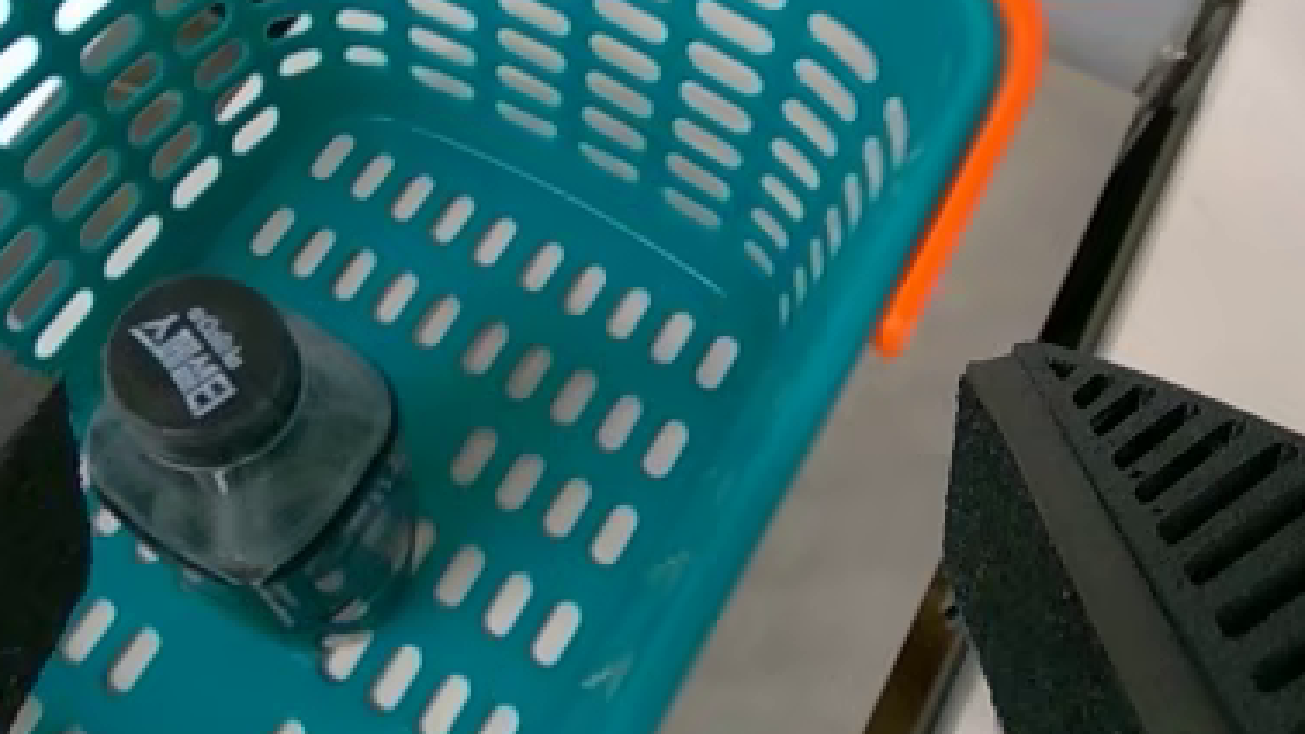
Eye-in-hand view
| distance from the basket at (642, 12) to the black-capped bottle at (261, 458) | 18.5 cm |
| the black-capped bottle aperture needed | 6.5 cm |
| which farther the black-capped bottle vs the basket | the basket |
